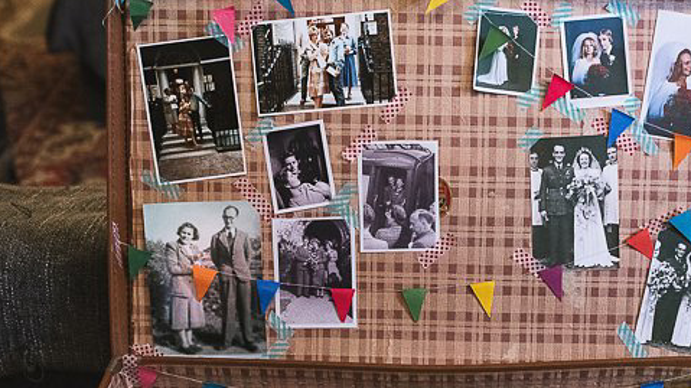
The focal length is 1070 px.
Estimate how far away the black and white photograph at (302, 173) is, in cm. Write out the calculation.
Opposite edges: (292, 125), (305, 209)
Actual size ~ 8.5 cm
Size in the image = sqrt((305 - 292)**2 + (209 - 125)**2) = 85 px
Depth = focal length * actual size / size in the image = 1070 * 8.5 / 85 = 107.0 cm
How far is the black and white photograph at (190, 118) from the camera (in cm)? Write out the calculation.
Opposite edges: (182, 39), (201, 180)
Actual size ~ 14.0 cm
Size in the image = sqrt((201 - 182)**2 + (180 - 39)**2) = 142 px
Depth = focal length * actual size / size in the image = 1070 * 14.0 / 142 = 105.5 cm
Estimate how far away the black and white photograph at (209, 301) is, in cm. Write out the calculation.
Opposite edges: (204, 201), (204, 354)
Actual size ~ 15.4 cm
Size in the image = 354 - 201 = 153 px
Depth = focal length * actual size / size in the image = 1070 * 15.4 / 153 = 107.7 cm
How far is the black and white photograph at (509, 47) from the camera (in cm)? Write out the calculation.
Opposite edges: (506, 10), (506, 95)
Actual size ~ 8.4 cm
Size in the image = 95 - 10 = 85 px
Depth = focal length * actual size / size in the image = 1070 * 8.4 / 85 = 105.7 cm
